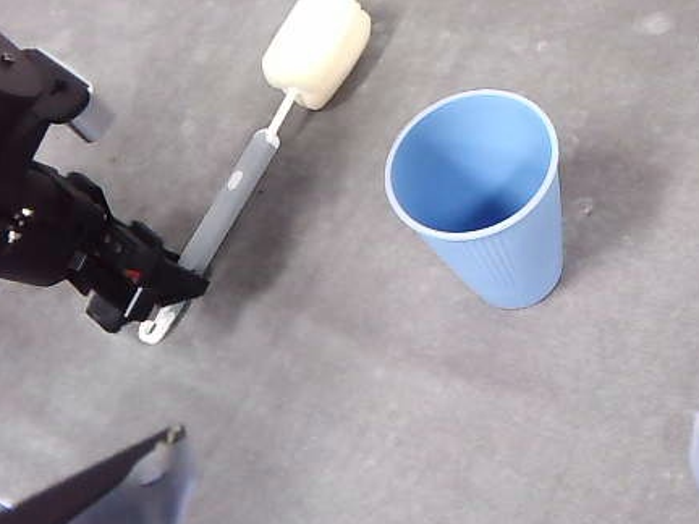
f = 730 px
Prompt: Measuring x from the photo's centre, increasing to the right, is the cup's horizontal error negative or positive?
Response: positive

Prompt: Which image direction, left or right, takes a centred tool toward the cup?
Response: right

